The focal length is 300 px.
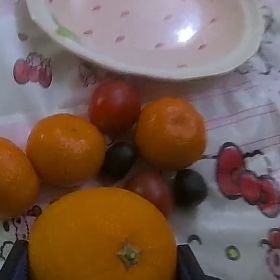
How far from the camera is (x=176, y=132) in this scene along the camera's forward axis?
0.165m

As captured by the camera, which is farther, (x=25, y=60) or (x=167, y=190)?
(x=25, y=60)

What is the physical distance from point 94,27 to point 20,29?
0.059 meters

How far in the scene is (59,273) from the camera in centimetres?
8.8

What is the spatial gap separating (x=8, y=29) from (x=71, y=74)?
0.206 ft

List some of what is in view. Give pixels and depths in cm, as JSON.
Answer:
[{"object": "large orange", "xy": [100, 275], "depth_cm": 8.6}, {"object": "pink plate", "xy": [42, 14], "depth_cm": 19.5}]

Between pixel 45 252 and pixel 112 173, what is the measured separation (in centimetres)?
8.1

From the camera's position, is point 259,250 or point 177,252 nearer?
point 177,252

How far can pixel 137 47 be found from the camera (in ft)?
0.738

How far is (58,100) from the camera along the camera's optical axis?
0.616 feet

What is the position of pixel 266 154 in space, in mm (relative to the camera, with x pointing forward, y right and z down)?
(200, 91, 8)

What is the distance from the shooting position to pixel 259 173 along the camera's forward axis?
0.194m

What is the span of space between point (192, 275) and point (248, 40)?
0.195 meters

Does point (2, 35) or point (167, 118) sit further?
point (2, 35)

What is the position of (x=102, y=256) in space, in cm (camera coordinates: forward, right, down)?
(8.9, -1.1, 3.7)

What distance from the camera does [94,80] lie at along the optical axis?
0.660ft

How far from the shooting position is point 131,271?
3.47 inches

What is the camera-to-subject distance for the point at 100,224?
95 mm
